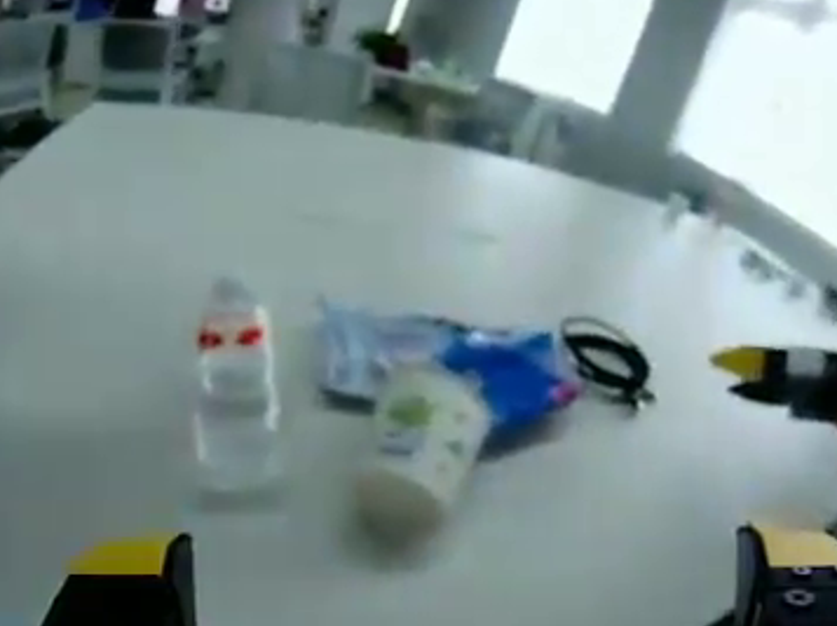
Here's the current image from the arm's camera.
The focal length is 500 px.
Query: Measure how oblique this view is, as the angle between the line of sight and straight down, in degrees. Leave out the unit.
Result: 60
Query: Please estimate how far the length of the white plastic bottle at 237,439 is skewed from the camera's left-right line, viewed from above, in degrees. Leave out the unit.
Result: 74
